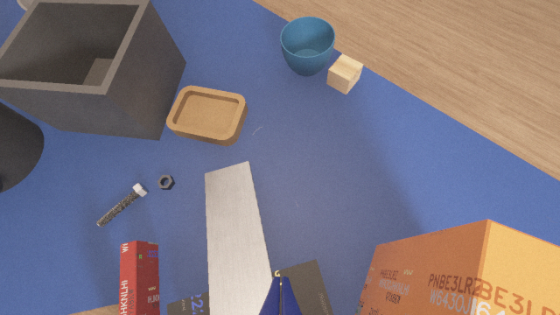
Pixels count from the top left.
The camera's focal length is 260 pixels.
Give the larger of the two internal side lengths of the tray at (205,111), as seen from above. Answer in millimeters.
About 61 millimeters.
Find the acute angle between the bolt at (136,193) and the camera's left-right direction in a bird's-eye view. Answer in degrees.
About 44°.
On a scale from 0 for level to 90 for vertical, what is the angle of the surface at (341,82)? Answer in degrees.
About 89°.
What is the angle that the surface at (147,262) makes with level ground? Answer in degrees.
About 90°.
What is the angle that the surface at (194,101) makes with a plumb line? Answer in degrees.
About 90°.
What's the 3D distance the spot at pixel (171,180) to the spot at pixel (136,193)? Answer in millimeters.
About 34 millimeters.
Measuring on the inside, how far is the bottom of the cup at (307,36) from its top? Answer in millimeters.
About 35 millimeters.
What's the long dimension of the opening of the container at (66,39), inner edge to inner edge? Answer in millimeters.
About 104 millimeters.
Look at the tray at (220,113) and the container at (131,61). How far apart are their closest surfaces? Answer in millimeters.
About 10 millimeters.
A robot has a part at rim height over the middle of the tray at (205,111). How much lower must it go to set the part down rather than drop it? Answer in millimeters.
About 8 millimeters.
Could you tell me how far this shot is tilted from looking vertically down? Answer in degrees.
About 23°.
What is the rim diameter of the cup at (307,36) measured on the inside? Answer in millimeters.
About 52 millimeters.
